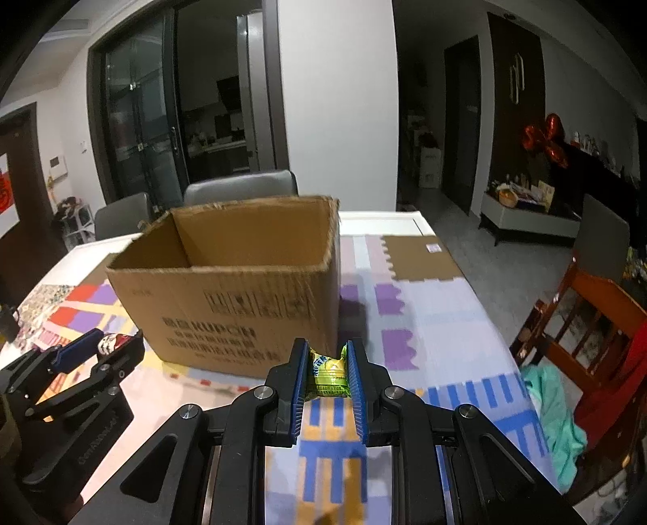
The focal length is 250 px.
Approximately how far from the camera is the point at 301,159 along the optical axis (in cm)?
123.0

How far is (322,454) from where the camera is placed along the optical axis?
186 mm

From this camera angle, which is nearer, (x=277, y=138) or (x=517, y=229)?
(x=277, y=138)

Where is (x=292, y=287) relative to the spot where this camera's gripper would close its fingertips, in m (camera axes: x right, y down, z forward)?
(-0.024, -0.030, 0.034)

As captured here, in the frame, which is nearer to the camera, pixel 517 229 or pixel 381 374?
pixel 381 374

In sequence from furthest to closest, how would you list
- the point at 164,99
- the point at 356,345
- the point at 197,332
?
the point at 164,99
the point at 197,332
the point at 356,345

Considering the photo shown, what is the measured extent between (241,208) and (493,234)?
2.462 m

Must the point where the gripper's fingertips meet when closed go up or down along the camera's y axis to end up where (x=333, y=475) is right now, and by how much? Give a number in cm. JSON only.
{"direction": "down", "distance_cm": 13.7}

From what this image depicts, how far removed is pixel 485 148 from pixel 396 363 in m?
2.508

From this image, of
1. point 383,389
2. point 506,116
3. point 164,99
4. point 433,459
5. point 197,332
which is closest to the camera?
point 433,459

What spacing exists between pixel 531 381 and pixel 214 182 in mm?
915

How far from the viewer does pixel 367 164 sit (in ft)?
4.060

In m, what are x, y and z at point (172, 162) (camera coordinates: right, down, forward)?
(-1.046, -0.782, 1.318)

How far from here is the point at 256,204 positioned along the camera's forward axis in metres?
0.280

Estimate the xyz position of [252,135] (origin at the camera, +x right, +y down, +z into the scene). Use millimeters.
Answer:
(-485, -917, 1364)

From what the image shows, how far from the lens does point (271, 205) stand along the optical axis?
279 millimetres

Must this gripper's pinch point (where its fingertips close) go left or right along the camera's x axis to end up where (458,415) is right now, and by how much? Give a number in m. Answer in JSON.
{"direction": "right", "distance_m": 0.038}

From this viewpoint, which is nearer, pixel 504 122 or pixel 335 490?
pixel 335 490

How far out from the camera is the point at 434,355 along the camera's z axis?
0.266 metres

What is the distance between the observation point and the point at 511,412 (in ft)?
0.607

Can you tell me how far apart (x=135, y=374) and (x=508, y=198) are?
234.7 centimetres

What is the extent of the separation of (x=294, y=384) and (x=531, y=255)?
2.513m

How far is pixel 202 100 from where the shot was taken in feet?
8.388

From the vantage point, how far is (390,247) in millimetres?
471

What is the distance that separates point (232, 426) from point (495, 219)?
92.87 inches

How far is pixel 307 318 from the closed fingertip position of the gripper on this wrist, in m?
0.053

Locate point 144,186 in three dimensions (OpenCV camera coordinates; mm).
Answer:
(-1368, -686, 1403)
